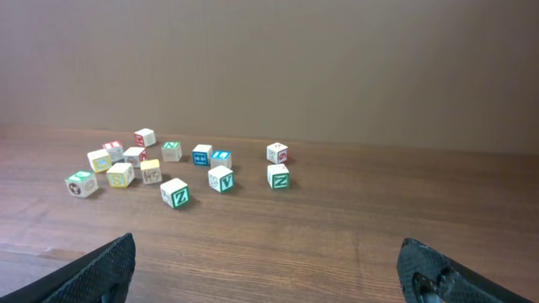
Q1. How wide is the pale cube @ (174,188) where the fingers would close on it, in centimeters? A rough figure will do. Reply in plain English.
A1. The width of the pale cube @ (174,188) is 4 centimeters.

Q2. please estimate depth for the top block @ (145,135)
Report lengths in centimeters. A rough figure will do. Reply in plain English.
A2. From where the picture was taken, the top block @ (145,135) is about 59 centimeters away.

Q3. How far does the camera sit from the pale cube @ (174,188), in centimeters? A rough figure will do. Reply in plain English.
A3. The camera is separated from the pale cube @ (174,188) by 41 centimeters.

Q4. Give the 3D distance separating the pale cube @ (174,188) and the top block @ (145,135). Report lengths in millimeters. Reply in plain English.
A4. The segment joining the pale cube @ (174,188) and the top block @ (145,135) has a length of 244 millimeters.

